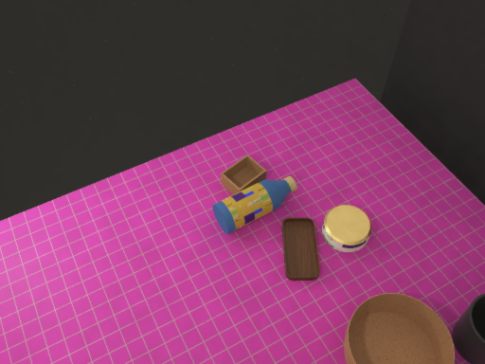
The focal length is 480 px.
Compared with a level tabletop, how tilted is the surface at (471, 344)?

about 88 deg

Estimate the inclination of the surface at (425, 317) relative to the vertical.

about 4 deg

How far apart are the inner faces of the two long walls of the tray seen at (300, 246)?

about 5.5 cm

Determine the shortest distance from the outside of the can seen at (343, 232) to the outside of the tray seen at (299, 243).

about 1.4 cm

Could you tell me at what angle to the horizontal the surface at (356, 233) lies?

about 0 deg

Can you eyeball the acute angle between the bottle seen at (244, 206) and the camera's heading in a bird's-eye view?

about 60 deg

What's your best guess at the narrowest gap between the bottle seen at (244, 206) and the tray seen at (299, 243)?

about 2.4 cm

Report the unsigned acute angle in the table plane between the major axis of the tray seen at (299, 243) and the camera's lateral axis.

about 89 deg

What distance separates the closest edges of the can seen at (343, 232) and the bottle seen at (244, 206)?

about 7.4 cm

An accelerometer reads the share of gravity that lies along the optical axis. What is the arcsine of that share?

about 53 deg

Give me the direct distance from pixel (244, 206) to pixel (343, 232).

about 18.0 cm

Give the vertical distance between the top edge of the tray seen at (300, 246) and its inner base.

about 1.0 cm

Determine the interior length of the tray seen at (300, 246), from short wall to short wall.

about 11.7 cm

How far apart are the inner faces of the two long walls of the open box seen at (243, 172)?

about 4.8 cm

